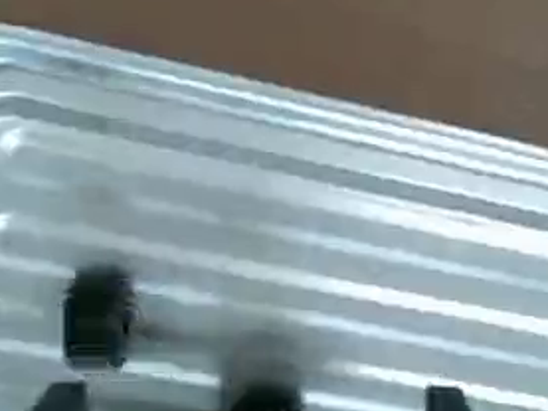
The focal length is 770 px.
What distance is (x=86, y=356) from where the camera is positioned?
168mm

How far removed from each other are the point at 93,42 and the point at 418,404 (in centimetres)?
11.9

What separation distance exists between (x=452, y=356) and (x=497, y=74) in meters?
0.071

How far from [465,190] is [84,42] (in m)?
0.095

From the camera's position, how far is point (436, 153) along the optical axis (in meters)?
0.179

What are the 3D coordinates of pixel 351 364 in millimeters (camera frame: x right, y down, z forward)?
(19, 39, 192)

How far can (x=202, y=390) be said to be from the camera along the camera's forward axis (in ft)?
0.622

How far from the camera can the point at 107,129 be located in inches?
6.92

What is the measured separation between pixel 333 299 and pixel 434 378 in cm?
3.4

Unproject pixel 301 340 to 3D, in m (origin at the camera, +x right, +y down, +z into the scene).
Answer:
(0.007, 0.033, 0.189)

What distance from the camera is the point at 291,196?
18.3cm

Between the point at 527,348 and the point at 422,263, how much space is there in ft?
0.119

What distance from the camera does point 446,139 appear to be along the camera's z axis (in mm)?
176

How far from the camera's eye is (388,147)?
179 millimetres

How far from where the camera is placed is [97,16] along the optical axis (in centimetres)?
17.6

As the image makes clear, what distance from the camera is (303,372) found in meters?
0.191

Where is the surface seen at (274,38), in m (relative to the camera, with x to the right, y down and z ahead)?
(0.000, -0.040, 0.180)

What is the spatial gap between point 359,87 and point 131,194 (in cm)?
6.0
